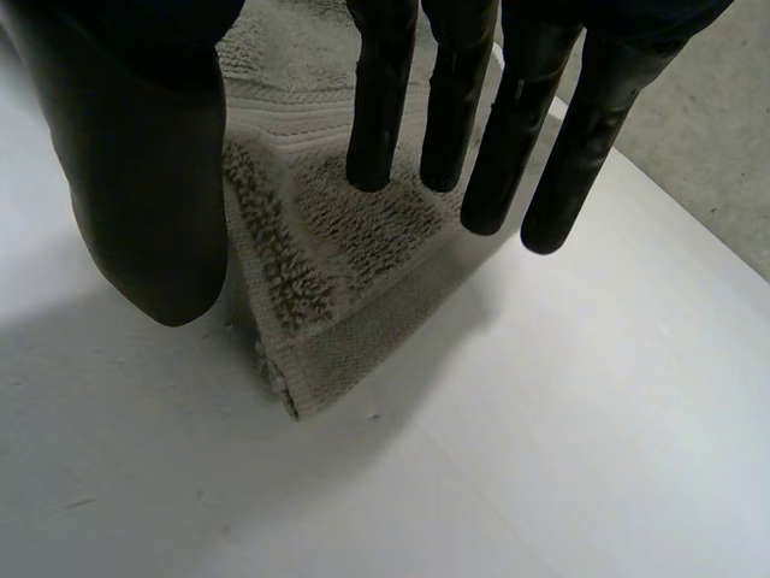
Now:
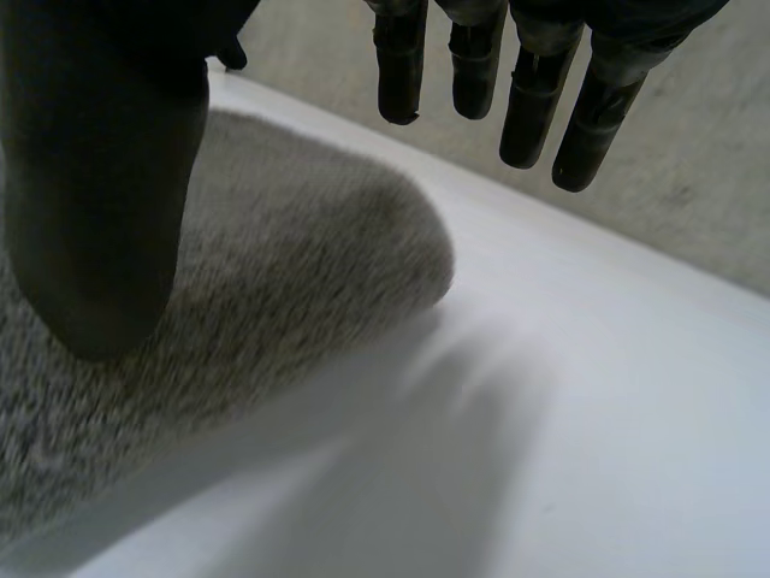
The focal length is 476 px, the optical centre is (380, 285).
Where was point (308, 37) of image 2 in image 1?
out of view
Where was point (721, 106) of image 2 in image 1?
out of view
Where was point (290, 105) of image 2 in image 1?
out of view
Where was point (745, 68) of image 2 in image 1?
out of view
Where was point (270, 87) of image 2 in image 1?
out of view
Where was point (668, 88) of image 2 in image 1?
out of view
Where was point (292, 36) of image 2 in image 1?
out of view
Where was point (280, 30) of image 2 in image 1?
out of view
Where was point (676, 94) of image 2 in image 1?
out of view
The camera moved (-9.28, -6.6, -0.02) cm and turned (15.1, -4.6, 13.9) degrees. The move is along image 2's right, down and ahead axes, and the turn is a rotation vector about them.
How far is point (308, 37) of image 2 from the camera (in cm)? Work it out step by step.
In image 1: out of view, so can't triangulate
Depth by eye ≈ 78.6 cm
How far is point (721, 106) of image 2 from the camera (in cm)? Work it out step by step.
In image 1: out of view, so can't triangulate
Depth by eye ≈ 52.1 cm
